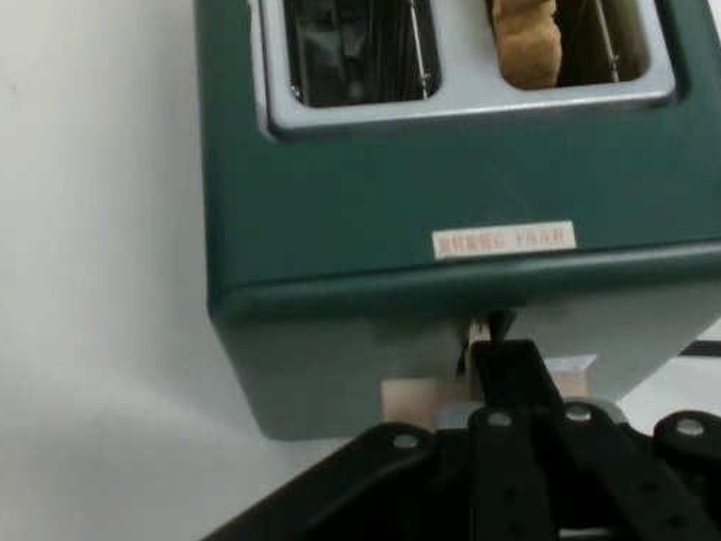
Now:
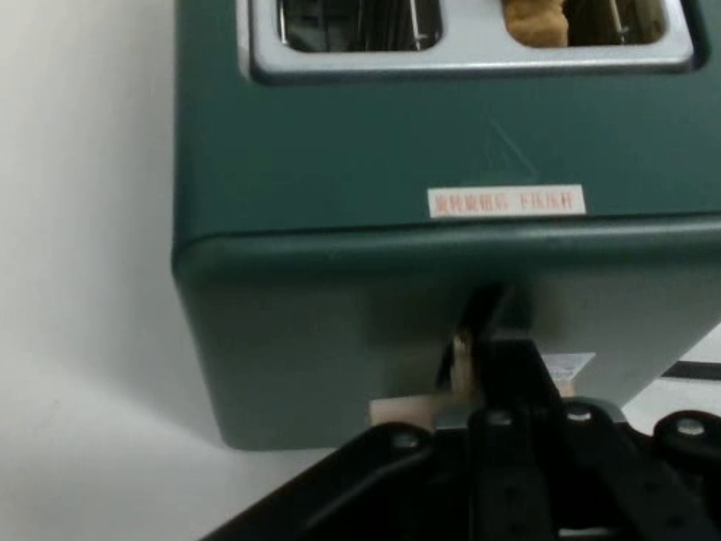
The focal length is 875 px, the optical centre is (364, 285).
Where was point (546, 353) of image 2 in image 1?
[548, 357]
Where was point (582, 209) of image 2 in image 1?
[573, 243]
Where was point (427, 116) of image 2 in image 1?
[430, 162]
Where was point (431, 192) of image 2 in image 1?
[435, 234]
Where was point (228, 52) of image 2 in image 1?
[248, 112]
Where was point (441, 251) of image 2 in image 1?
[446, 288]
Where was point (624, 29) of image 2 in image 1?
[615, 57]
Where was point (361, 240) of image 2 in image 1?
[374, 281]
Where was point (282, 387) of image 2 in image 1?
[312, 395]
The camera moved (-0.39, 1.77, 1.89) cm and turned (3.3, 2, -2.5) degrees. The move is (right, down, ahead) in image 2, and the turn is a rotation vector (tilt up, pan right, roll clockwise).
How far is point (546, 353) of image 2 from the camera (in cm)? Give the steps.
Match in image 1: (548, 357)
Lens distortion: small
With the camera's turn undone = (548, 357) rotated by (-3.3, -2, 2.5) degrees = (513, 415)
Shift in y = 415 − 353 = 62 px
Pixels from centre = 415 − 285 = 130 px
Depth = (focal length × move down − pixels from centre × move ahead) / shift = (875 × 1.77 − 130 × 1.89) / 62 = (1548.75 − 245.7) / 62 = 1303.05 / 62 = 21.0 cm
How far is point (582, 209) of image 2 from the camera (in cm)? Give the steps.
Match in image 1: (573, 243)
Lens distortion: small
With the camera's turn undone = (573, 243) rotated by (-3.3, -2, 2.5) degrees = (541, 302)
Shift in y = 302 − 209 = 93 px
Pixels from centre = 302 − 285 = 17 px
Depth = (focal length × move down − pixels from centre × move ahead) / shift = (875 × 1.77 − 17 × 1.89) / 93 = (1548.75 − 32.13) / 93 = 1516.62 / 93 = 16.3 cm
